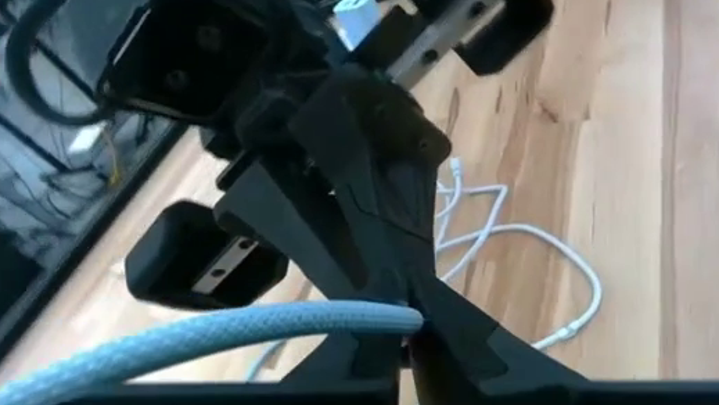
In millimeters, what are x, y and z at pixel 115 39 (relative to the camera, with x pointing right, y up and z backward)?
(-71, 47, -131)

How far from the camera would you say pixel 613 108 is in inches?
12.65

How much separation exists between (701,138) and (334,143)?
0.850ft

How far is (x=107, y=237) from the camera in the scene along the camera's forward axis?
552mm

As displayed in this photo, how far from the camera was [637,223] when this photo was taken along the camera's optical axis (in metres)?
0.257

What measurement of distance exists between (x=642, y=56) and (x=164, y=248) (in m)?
0.361

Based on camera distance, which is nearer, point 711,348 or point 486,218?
point 711,348

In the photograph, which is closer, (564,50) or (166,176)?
(564,50)

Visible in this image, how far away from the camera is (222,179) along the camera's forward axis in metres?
0.166

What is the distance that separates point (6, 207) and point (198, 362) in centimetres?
264.9

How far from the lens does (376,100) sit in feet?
0.460

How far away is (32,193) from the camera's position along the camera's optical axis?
98.68 inches

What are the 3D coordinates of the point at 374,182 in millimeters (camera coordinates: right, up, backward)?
(4, 6, -131)

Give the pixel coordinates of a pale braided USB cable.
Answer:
[193,340]

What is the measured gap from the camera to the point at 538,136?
336 millimetres

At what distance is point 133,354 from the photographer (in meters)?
0.062

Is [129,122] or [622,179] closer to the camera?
[622,179]

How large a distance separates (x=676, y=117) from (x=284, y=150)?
0.272 meters
